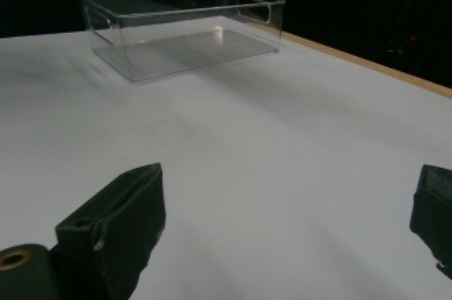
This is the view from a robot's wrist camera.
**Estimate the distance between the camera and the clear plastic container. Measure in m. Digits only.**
0.375

